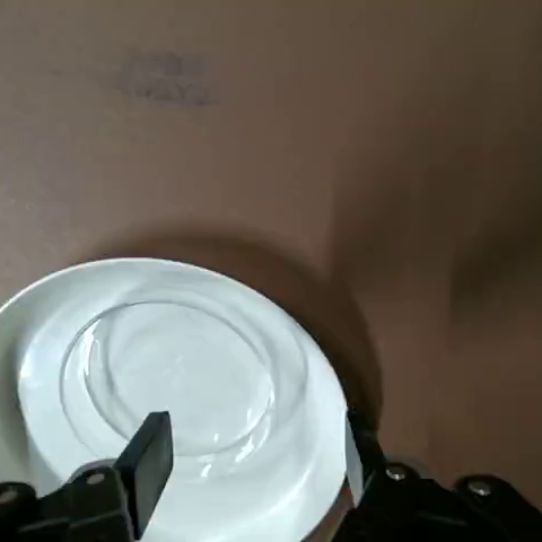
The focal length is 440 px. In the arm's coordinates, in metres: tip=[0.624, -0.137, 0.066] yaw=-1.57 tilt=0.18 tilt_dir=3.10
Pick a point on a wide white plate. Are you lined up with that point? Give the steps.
Wide white plate: pixel (18, 435)
Going straight down, the gripper lands at: (268, 353)
Error right in the picture ≈ -0.131 m
Error up in the picture ≈ -0.049 m
Picture right, in the arm's axes = (cos(yaw), sin(yaw)) = (cos(-1.57), sin(-1.57)) = (0.001, -1.000)
Picture up, in the arm's axes = (-sin(yaw), cos(yaw)) = (1.000, 0.001)
Move = error right × picture right + error up × picture up = -0.131 × (0.001, -1.000) + (-0.049) × (1.000, 0.001) = (-0.049, 0.131) m
Target = tip + move = (0.624, -0.137) + (-0.049, 0.131) = (0.575, -0.006) m
Length of the move = √((-0.049)² + 0.131²) = 0.140 m
Lined up (within 0.02 m)? 0.140 ≥ 0.02, so no
